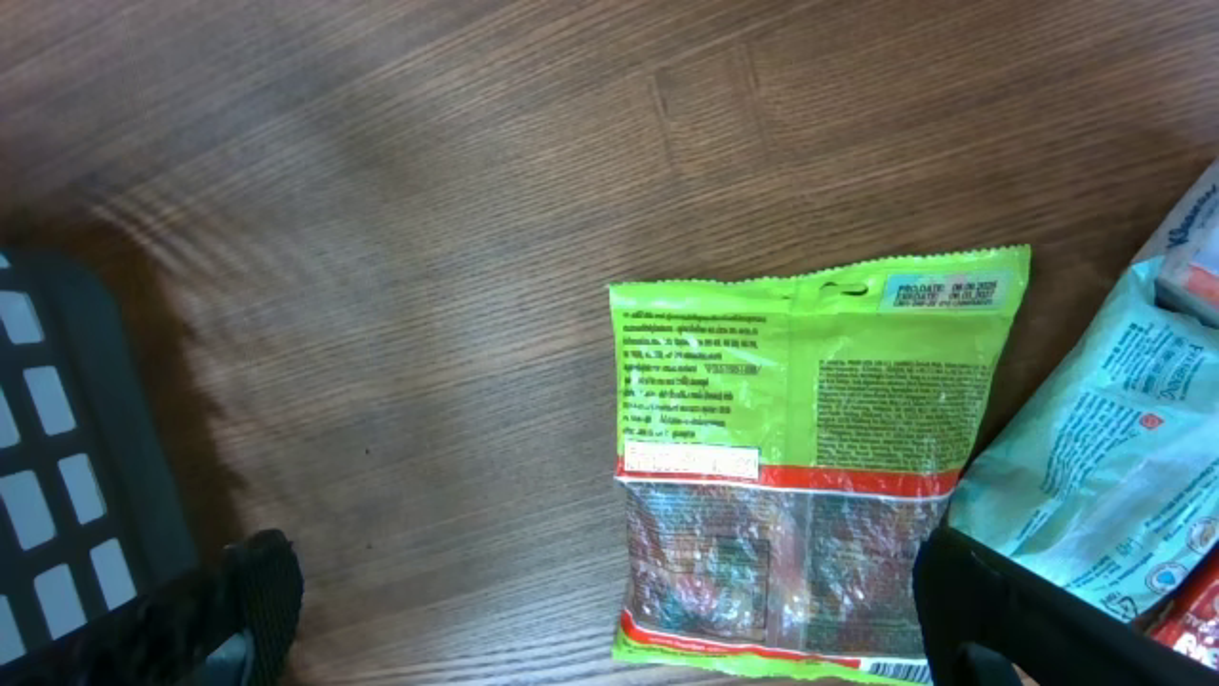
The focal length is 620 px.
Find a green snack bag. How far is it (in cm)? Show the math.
Location: (806, 380)
Opposite edges: (617, 467), (962, 464)
Size in the image = √((962 - 617)² + (467 - 464)²) = 345 px
Real size ≈ 12.3 cm
Depth = focal length · real size / size in the image = 620 · 12.3 / 345 = 22.1 cm
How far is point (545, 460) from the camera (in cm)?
26.5
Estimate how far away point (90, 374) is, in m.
0.253
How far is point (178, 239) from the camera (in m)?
0.274
